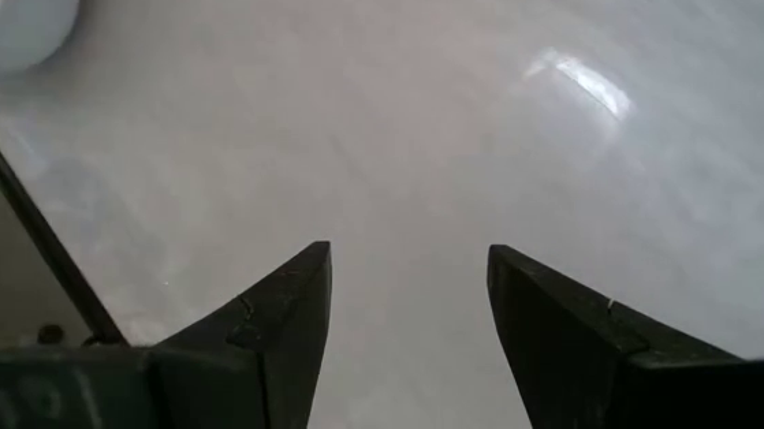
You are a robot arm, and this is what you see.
| the white bowl @ [4, 17] left/right from fingers | left: 24.7 centimetres |
| the white bowl @ [4, 17] offset from fingertips along pointing direction | 20.7 centimetres |
| gripper-frame up/down to the white bowl @ [4, 17] | up: 5.9 centimetres |
